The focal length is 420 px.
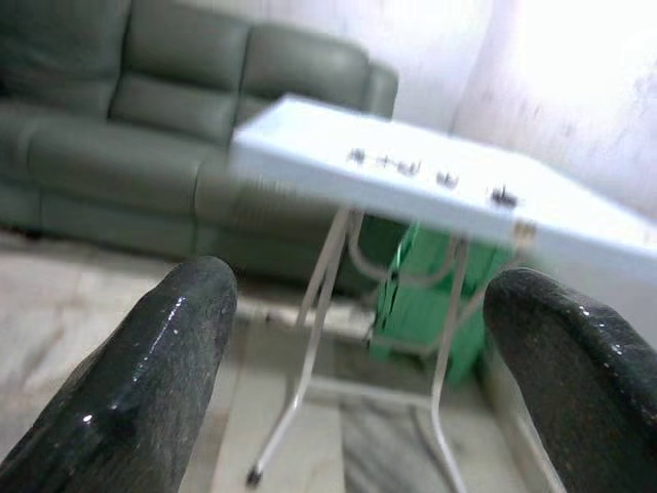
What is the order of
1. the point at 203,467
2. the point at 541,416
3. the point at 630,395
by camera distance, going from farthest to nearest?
the point at 203,467
the point at 541,416
the point at 630,395

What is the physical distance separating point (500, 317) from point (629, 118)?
1.232m

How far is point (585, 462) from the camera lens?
0.069 meters

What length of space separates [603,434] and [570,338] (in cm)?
1.6

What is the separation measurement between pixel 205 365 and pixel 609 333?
72 mm

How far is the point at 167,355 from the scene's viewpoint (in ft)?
0.211

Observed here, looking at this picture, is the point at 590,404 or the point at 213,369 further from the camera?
the point at 213,369

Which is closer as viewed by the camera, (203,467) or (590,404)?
(590,404)

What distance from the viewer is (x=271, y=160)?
1.721 ft

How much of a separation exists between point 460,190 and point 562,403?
55.2cm

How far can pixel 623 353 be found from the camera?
65 millimetres

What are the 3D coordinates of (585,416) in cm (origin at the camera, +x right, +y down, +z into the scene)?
(4.0, 2.8, 6.8)

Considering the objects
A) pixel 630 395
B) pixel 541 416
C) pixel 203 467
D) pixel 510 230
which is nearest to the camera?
pixel 630 395

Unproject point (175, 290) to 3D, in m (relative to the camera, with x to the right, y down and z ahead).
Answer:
(-0.031, 0.009, 0.079)

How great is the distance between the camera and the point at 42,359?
1.019 m

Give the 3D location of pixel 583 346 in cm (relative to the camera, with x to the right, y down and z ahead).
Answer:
(4.1, 1.7, 7.0)

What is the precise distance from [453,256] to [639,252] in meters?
0.489

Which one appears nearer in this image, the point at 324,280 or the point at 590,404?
the point at 590,404

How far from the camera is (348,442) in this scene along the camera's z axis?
1031mm

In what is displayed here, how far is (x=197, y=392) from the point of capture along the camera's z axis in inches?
3.10

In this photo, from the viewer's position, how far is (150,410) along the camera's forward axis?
5.9 cm

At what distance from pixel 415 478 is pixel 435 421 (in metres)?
0.138

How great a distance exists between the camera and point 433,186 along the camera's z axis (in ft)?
1.881
